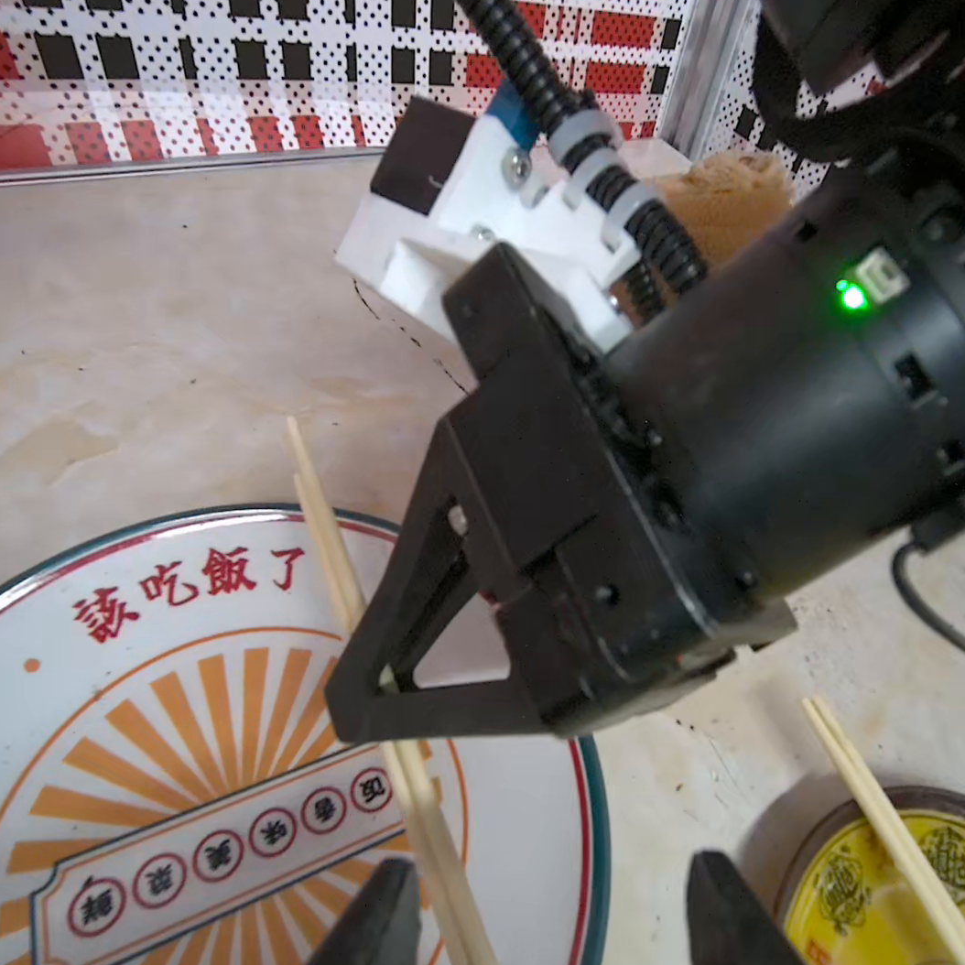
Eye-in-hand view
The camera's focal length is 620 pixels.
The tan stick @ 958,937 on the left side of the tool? Nope.
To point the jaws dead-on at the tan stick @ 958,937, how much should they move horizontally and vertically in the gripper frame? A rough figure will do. Right: 12 centimetres, down: 9 centimetres.
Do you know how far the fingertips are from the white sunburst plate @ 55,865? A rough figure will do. 15 centimetres.
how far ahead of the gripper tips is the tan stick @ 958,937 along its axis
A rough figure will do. 5 centimetres.
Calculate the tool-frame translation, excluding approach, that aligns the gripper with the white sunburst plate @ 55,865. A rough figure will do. Left: 13 centimetres, down: 6 centimetres.
